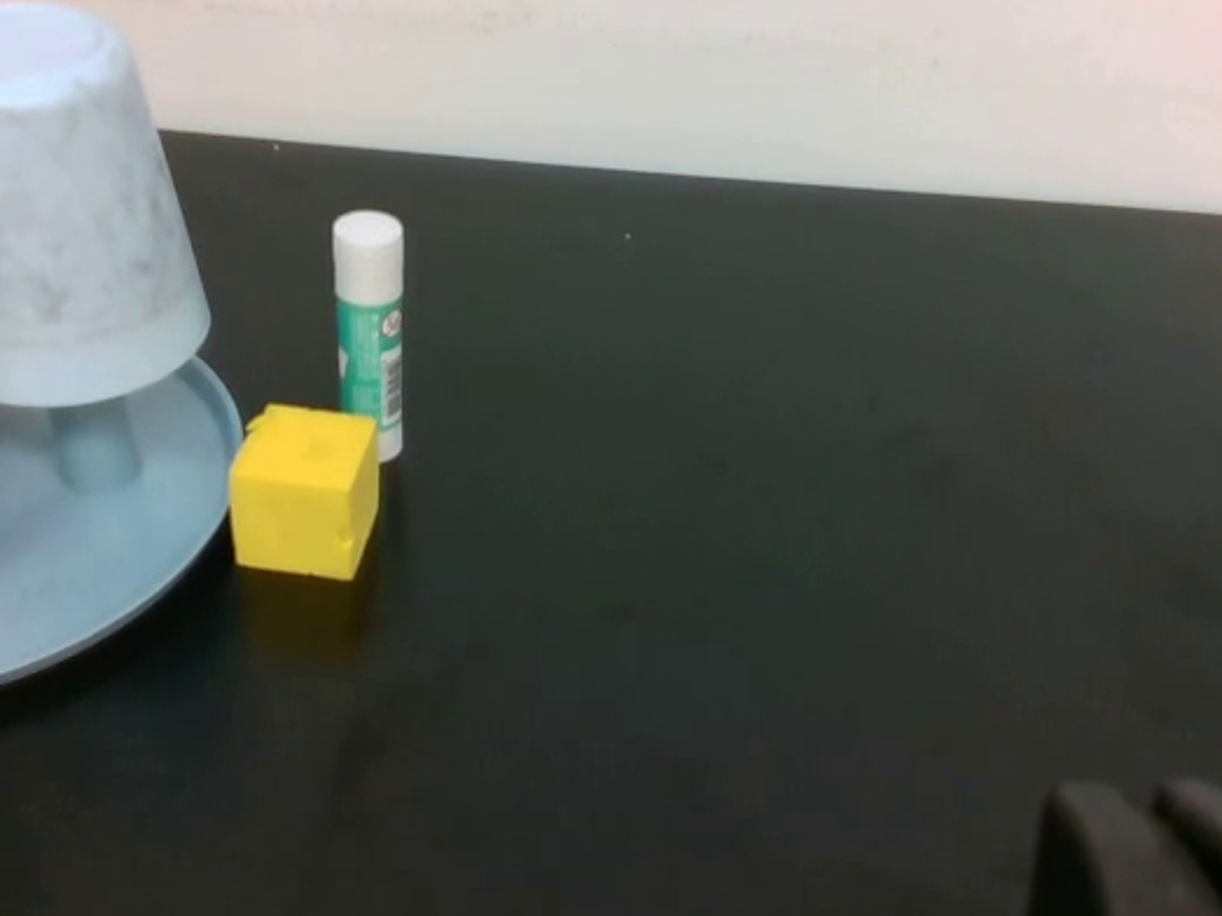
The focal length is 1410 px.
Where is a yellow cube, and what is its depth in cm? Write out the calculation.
Location: (307, 463)
Opposite edges: (292, 570), (315, 408)
Size in the image = sqrt((315 - 292)**2 + (570 - 408)**2) = 164 px
True size ~ 4.2 cm
Distance = focal length * true size / size in the image = 1410 * 4.2 / 164 = 36.1 cm
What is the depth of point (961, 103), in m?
0.511
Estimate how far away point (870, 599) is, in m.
0.363
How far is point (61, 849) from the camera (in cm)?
29.0
